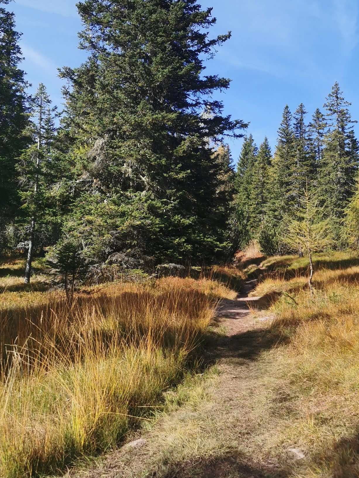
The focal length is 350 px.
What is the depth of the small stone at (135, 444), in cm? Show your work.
Opposite edges: (122, 448), (146, 440)
Real span ≈ 25.5 cm
Span in the image = √((146 − 122)² + (448 − 440)²) = 25 px
Distance = focal length × real span / span in the image = 350 × 25.5 / 25 = 357.0 cm
